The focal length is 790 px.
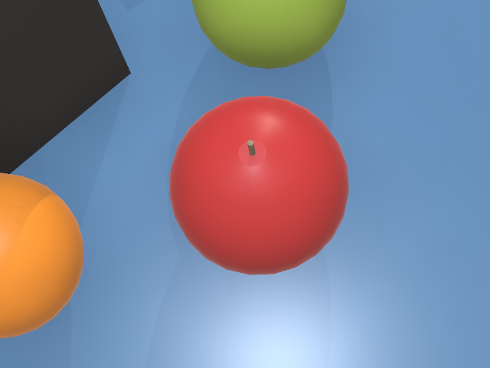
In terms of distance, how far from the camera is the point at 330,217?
33.3 cm

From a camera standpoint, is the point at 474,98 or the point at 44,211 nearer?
the point at 44,211

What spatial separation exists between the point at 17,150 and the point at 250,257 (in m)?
0.15

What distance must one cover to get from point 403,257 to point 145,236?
0.13 metres

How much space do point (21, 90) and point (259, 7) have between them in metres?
0.12

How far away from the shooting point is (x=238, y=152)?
0.32 metres

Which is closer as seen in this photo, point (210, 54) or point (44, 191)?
point (44, 191)

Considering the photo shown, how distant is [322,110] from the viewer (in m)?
0.41

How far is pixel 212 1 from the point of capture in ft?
1.21

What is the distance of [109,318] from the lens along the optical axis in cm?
37.9

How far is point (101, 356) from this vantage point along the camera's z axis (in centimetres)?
37.2

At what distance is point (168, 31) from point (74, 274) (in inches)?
6.00

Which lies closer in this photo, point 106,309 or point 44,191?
point 44,191

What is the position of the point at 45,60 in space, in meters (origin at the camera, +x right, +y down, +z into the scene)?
(-0.093, -0.057, 0.366)

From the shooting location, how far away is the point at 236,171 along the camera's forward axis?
320 mm

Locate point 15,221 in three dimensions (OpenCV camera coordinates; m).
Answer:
(-0.096, 0.016, 0.330)

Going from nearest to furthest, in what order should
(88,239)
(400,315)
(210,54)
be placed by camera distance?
(400,315) < (88,239) < (210,54)

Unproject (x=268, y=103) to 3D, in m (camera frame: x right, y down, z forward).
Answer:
(0.010, -0.035, 0.339)

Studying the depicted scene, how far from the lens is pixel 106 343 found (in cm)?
37.4

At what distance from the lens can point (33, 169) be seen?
41.0 cm

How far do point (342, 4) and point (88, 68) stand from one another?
0.13 m

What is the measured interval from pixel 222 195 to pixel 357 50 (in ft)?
0.46

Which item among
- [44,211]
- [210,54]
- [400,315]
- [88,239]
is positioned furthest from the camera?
[210,54]
